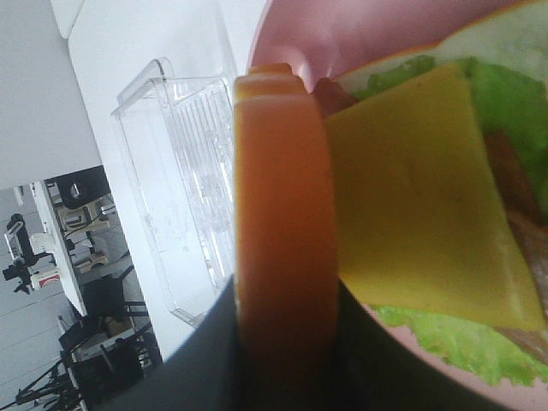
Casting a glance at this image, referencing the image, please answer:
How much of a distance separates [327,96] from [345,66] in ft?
0.09

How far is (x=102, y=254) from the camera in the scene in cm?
376.9

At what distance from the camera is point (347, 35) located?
0.604 ft

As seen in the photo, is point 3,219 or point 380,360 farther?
point 3,219

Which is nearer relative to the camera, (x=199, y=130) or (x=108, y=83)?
(x=199, y=130)

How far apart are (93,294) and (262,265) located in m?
2.90

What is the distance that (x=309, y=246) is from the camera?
0.254ft

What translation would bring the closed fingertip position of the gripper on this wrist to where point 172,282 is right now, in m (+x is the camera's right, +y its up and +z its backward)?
(-0.095, -0.056, -0.284)

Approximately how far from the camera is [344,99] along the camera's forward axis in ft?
0.54

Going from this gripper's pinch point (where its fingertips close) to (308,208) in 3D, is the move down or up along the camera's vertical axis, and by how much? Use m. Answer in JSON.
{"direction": "up", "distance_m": 0.028}

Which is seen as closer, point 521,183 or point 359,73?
point 521,183

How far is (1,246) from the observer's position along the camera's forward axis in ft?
8.74

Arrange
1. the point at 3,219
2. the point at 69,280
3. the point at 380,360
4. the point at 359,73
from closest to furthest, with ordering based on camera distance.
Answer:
the point at 380,360, the point at 359,73, the point at 69,280, the point at 3,219

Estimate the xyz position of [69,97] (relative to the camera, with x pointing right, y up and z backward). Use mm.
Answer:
(-315, 143, -667)

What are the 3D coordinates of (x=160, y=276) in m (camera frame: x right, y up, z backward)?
(-0.104, -0.080, -0.396)

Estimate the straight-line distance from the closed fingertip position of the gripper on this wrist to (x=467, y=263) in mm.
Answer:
62

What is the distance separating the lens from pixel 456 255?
0.14 metres

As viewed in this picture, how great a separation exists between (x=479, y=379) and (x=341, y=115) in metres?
0.12

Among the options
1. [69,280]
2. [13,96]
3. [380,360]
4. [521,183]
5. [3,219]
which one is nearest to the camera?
[380,360]

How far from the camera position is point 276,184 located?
7.7cm

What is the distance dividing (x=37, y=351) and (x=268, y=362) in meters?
4.55

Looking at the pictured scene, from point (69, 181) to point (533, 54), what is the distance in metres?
1.49

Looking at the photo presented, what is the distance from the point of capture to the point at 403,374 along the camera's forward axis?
69mm

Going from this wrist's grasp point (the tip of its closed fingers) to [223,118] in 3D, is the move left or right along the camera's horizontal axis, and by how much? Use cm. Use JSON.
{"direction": "left", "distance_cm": 3.7}

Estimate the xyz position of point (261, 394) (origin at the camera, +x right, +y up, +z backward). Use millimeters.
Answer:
(-2, -39, -81)

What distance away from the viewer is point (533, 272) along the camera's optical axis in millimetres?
118

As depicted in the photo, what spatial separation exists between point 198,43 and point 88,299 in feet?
8.84
